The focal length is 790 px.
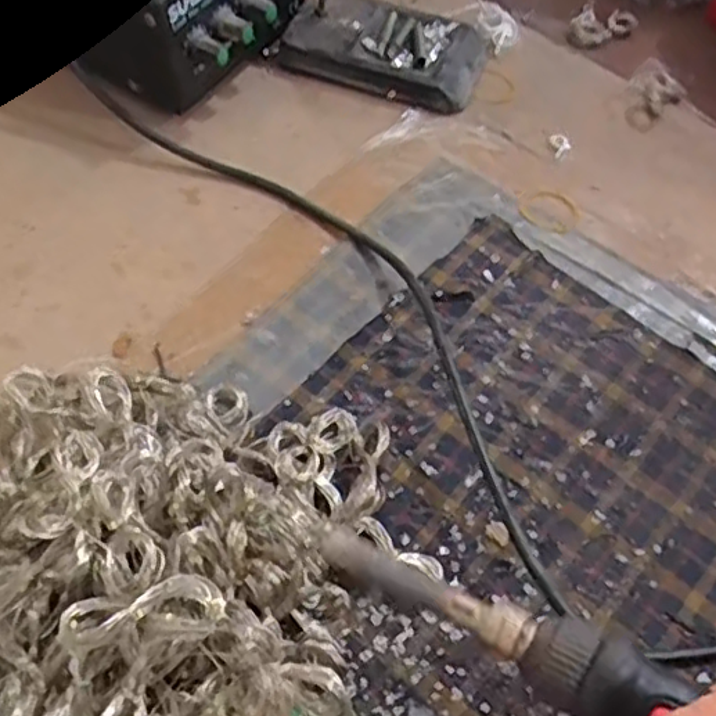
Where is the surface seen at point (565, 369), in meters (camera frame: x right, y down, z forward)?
(0.092, 0.005, 0.347)

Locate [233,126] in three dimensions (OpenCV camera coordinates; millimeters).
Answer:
(-67, -124, 429)

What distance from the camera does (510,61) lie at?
46.2cm

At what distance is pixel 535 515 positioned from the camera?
1.005 feet

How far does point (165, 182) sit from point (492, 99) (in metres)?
0.186

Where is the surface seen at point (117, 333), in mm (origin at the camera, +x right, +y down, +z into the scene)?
(-107, -11, 351)

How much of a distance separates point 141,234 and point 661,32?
34.2 cm

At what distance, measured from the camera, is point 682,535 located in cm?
30.6

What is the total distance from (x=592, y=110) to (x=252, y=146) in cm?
19.1

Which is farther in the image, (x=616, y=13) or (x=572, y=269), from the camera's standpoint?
(x=616, y=13)

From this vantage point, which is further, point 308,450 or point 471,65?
point 471,65

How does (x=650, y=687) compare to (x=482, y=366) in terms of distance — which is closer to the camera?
(x=650, y=687)

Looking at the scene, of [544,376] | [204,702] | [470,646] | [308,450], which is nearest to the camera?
[204,702]

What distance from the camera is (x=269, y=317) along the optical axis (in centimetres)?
35.2

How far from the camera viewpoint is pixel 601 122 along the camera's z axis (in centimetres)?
44.3

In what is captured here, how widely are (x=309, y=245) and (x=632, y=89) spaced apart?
0.212 m

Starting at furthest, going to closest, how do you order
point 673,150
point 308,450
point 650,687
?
1. point 673,150
2. point 308,450
3. point 650,687

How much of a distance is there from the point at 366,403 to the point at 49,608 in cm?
14.8

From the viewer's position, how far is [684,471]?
0.322 m

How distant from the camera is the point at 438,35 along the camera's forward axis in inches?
17.76

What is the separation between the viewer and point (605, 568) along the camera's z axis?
0.978ft

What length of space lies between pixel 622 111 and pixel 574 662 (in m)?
0.367

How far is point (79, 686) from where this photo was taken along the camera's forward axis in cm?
22.7
